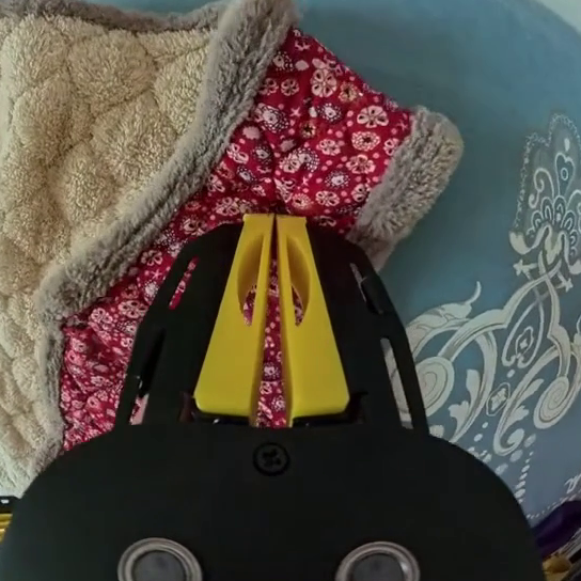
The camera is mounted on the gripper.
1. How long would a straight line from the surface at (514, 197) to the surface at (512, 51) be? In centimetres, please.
Just about 13.6 centimeters.
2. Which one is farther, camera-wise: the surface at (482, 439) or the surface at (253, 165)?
The surface at (482, 439) is deeper.
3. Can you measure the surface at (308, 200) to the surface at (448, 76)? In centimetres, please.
Roughly 16.5 centimeters.
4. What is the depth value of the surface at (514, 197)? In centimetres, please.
Around 20.6 centimeters.
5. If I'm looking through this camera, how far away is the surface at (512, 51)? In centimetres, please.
Looks like 16.9 centimeters.
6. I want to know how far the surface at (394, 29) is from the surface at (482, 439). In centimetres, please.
The distance is about 40.1 centimeters.
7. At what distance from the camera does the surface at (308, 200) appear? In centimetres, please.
Roughly 16.3 centimeters from the viewpoint.
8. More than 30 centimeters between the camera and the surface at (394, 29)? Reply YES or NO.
NO
